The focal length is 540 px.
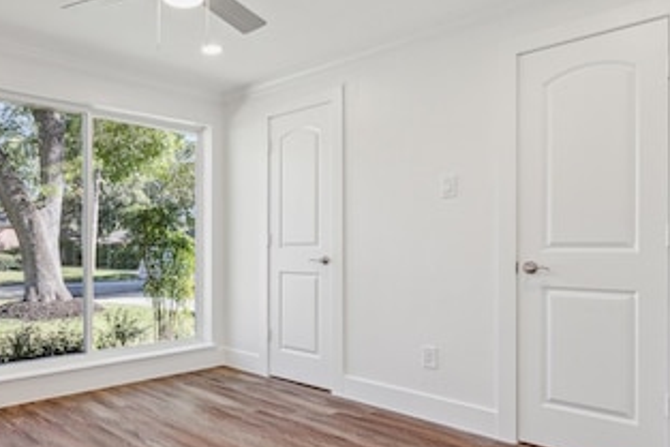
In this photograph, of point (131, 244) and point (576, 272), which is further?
point (131, 244)

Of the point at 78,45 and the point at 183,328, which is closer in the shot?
the point at 78,45

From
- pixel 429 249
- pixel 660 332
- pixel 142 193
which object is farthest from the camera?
pixel 142 193

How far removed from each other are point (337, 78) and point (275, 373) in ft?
7.24

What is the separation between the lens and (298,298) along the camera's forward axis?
13.1 feet

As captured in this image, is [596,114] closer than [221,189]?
Yes

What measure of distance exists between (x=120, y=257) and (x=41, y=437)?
1608mm

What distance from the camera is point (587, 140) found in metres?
2.96

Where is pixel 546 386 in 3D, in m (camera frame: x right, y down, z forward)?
(1.01, 0.83, 3.02)

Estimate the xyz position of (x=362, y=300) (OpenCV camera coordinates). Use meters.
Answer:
(0.14, 0.51, 3.67)

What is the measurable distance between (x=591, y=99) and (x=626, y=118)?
0.57 ft

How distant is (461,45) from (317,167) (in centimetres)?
118

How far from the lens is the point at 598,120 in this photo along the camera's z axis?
9.64 ft

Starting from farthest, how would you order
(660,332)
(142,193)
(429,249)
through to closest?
(142,193) → (429,249) → (660,332)

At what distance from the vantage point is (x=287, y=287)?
13.4ft

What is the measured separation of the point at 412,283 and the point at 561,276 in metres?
0.80

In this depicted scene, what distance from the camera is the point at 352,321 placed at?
146 inches

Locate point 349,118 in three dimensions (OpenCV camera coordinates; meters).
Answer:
(0.05, -0.70, 3.78)

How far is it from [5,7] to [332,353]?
2.92 meters

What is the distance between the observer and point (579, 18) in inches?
118

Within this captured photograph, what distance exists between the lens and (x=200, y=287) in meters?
4.43

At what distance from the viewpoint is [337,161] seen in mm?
3803

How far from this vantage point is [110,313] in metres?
3.78
